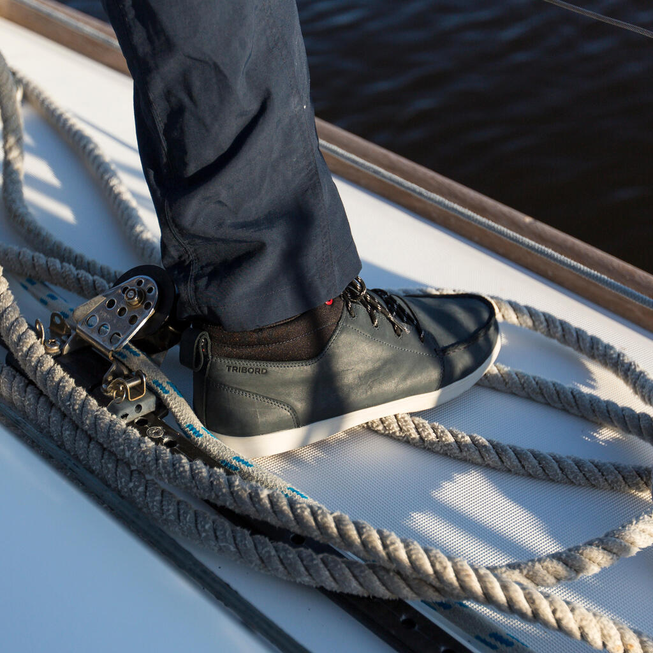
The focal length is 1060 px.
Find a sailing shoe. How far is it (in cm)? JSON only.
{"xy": [337, 366], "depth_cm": 96.1}
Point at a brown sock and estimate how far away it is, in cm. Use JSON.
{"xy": [279, 336], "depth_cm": 93.5}
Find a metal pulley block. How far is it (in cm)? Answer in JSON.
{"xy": [113, 331], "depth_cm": 95.3}
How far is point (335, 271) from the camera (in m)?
0.933
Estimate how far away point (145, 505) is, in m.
0.890
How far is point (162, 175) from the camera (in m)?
0.859
